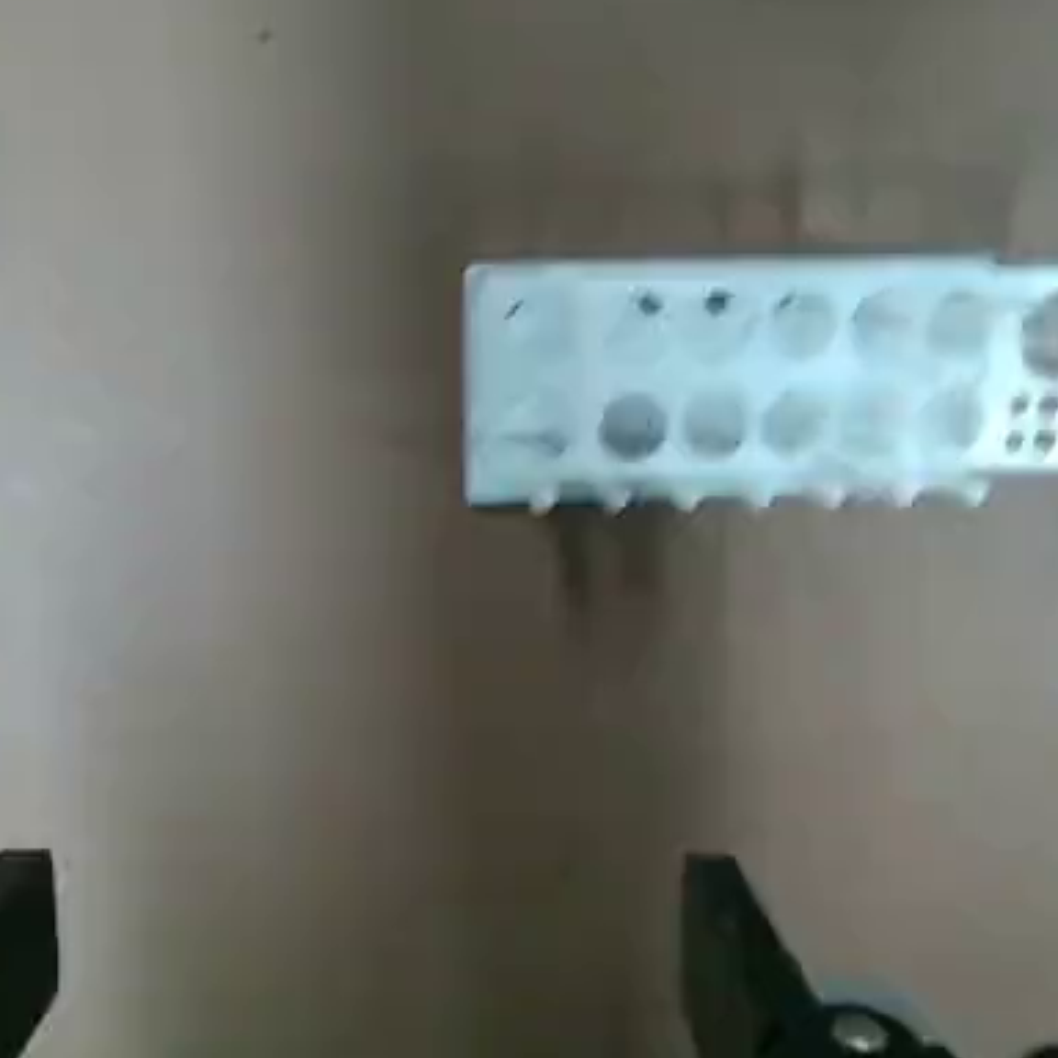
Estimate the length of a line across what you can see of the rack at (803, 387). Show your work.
Real span ≈ 8.8 cm
Edges: (797, 257), (800, 499)
Apparent span = √((800 - 797)² + (499 - 257)²) = 242 px
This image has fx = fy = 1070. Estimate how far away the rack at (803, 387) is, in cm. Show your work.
Distance = focal length × real span / apparent span = 1070 × 8.8 / 242 = 38.9 cm
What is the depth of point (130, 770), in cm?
49.7
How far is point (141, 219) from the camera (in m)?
0.432
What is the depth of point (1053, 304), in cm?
37.7
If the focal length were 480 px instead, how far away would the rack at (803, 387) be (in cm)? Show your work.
Distance = focal length × real span / apparent span = 480 × 8.8 / 242 = 17.5 cm
